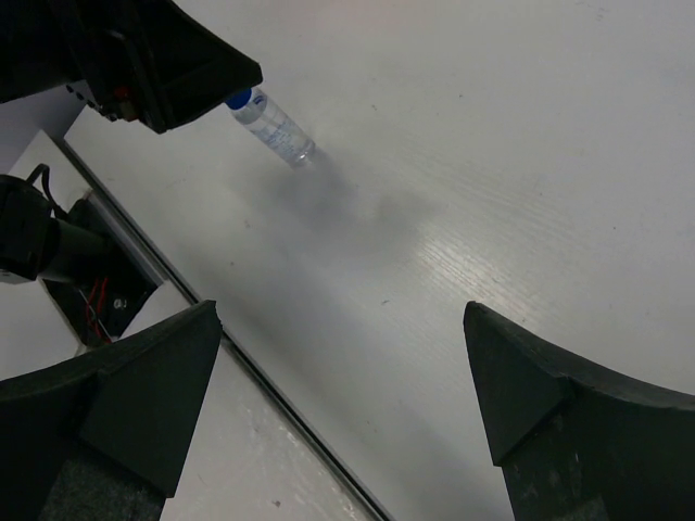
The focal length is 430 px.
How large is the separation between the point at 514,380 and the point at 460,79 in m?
0.310

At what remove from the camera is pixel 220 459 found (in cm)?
34.4

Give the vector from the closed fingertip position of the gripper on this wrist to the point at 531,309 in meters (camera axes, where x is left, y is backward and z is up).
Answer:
(-0.121, -0.131, -0.015)

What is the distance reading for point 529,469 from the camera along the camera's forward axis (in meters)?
0.092

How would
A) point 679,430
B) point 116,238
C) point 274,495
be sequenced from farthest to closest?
point 116,238 > point 274,495 > point 679,430

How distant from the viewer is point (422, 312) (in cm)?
31.1

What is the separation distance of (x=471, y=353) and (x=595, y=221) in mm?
191

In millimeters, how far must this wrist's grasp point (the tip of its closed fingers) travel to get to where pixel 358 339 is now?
183

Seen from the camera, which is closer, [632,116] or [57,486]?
[57,486]

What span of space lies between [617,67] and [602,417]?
320 millimetres

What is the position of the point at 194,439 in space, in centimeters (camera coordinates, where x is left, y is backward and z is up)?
(13.8, -36.0, -15.4)

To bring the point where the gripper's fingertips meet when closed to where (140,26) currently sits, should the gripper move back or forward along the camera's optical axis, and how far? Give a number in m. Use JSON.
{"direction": "forward", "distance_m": 0.059}

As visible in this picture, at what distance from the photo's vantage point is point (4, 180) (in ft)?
1.231

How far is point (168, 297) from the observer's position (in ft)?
1.373

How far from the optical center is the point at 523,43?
0.336m

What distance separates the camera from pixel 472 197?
319mm

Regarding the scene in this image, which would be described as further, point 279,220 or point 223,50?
point 279,220

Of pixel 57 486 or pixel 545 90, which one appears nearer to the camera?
pixel 57 486

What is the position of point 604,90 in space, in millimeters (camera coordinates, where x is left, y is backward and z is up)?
(-175, -299, 118)

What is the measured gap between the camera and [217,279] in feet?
1.328

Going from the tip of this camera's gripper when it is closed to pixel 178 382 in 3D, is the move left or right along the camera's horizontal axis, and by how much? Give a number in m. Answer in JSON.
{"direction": "left", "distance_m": 0.043}

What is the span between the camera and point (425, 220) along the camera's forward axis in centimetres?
33.0

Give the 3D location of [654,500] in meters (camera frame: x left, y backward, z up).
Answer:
(-0.041, -0.057, -0.033)

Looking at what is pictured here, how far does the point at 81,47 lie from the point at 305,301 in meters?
0.224

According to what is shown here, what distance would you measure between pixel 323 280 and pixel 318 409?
10.2 cm

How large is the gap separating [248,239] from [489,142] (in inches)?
9.02

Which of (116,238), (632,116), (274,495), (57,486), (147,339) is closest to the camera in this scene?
(57,486)
